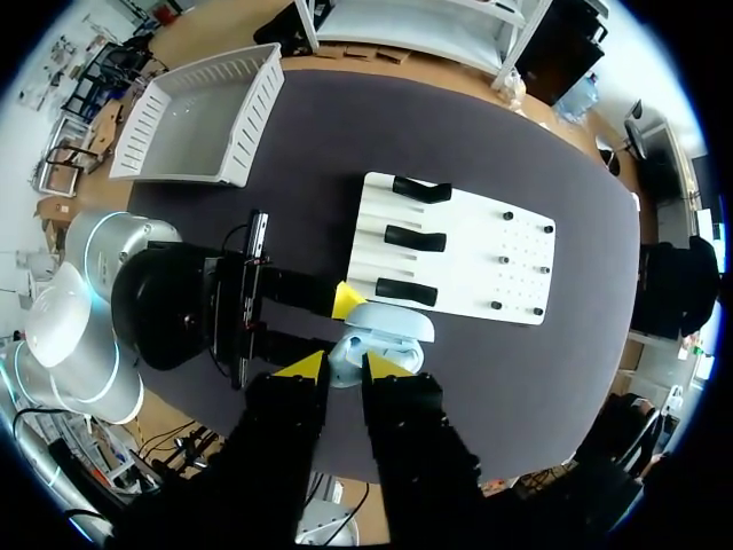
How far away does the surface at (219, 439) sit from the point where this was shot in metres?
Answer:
Roughly 0.996 metres
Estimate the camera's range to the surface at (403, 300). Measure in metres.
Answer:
Roughly 0.289 metres
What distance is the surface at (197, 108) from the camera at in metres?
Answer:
Roughly 0.325 metres
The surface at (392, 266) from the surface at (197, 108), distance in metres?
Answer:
Roughly 0.471 metres
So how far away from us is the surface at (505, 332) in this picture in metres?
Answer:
Roughly 0.283 metres
